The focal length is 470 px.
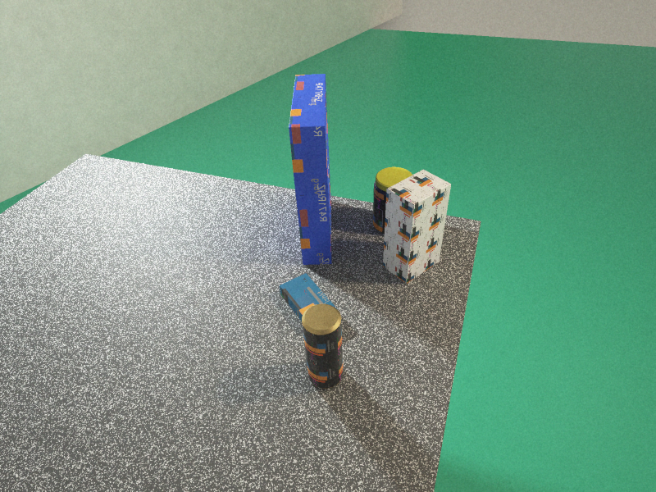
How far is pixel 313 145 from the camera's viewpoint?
0.726 metres

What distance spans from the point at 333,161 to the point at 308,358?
2.373 metres

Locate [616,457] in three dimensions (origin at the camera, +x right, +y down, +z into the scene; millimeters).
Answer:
(919, 673, 1495)

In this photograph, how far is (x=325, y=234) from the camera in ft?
2.768

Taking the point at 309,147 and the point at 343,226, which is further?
the point at 343,226

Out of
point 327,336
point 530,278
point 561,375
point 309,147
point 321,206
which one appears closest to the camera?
point 327,336

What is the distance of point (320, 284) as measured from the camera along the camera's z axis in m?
0.854

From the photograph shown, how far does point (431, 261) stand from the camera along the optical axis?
86.4cm

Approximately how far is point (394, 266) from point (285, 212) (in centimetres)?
29.3

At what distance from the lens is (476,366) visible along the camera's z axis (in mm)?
1766

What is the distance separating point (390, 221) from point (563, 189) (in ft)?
7.150

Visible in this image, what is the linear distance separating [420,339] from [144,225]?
62.9cm

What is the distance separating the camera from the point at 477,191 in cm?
261.9

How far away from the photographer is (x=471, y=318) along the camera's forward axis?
194.1 cm

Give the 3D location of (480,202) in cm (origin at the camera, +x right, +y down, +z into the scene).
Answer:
(82.5, -23.8, 254.4)

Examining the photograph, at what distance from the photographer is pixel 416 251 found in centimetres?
80.8

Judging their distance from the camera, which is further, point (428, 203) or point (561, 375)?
point (561, 375)
